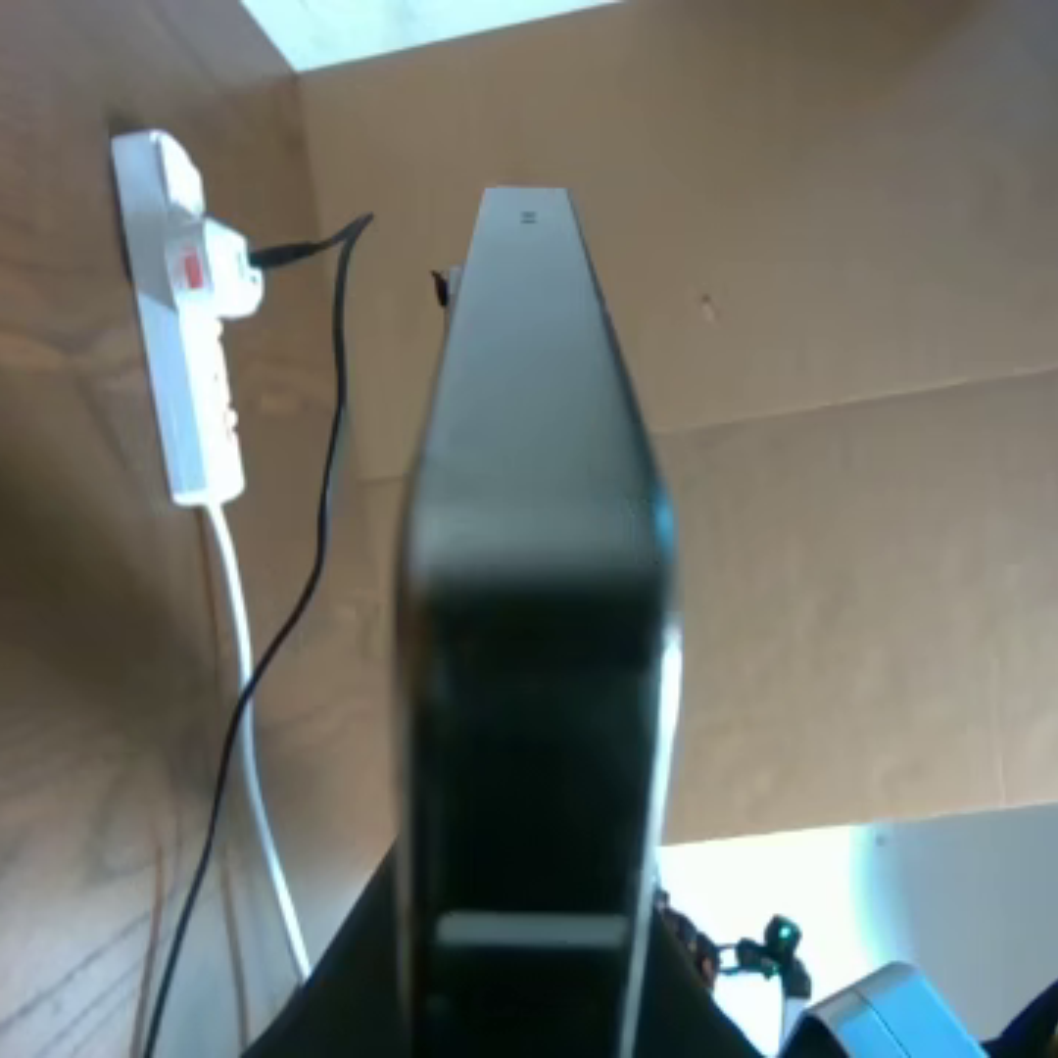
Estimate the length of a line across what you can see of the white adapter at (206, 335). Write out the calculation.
True size: about 20.3 cm
Endpoints: (172, 140), (235, 496)
Size in the image = sqrt((235 - 172)^2 + (496 - 140)^2) = 362 px
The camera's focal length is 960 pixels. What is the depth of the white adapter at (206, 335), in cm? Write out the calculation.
Depth = focal length * true size / size in the image = 960 * 20.3 / 362 = 53.8 cm
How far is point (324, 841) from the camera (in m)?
0.709
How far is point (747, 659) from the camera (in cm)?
93.9
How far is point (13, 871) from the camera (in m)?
0.354
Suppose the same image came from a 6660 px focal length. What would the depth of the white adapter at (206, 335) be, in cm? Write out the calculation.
Depth = focal length * true size / size in the image = 6660 * 20.3 / 362 = 373.5 cm
